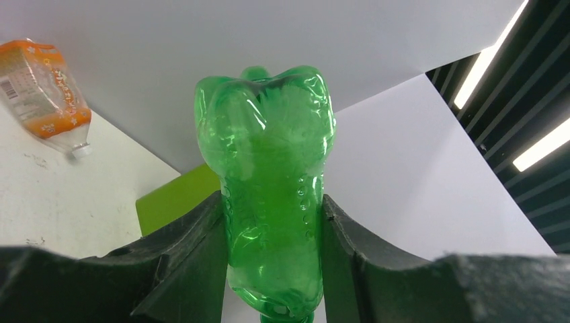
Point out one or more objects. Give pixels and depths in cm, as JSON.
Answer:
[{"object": "orange bottle", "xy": [44, 84], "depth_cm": 44.4}, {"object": "green bottle", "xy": [272, 175], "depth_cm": 10.7}, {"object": "bin", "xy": [178, 198], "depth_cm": 63.6}]

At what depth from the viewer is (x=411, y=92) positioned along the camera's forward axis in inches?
41.85

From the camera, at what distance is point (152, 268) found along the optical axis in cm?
5.9

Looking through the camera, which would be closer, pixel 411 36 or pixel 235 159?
pixel 235 159

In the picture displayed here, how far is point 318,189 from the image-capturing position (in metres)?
0.12

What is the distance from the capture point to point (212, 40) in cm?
63.4

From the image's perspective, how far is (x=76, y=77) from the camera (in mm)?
588

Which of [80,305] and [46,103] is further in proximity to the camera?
[46,103]

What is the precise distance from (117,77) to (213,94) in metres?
0.64

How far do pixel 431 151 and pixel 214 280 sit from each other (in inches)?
39.71

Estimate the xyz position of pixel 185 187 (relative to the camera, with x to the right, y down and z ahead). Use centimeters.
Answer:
(-21.7, 4.9, 64.1)

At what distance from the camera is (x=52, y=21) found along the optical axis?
49.2 centimetres

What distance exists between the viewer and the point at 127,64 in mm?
606

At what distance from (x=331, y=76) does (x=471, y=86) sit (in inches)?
55.23

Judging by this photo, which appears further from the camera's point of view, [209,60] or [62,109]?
[209,60]

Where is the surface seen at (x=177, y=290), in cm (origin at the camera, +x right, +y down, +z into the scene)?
(-2.6, 3.1, 7.2)

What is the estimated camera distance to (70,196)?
48.3cm

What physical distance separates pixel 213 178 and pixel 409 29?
67.7cm
